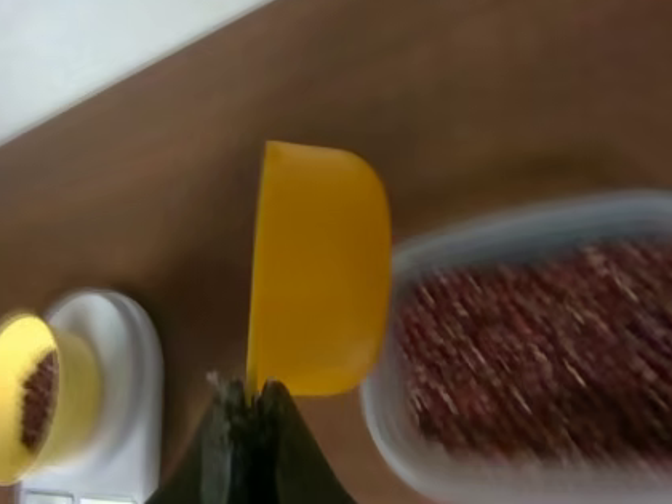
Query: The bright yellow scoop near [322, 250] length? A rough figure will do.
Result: Around 0.06m.
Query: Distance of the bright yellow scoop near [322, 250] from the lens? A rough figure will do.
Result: Around 0.11m.
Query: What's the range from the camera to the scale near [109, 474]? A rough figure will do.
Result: Around 0.39m.
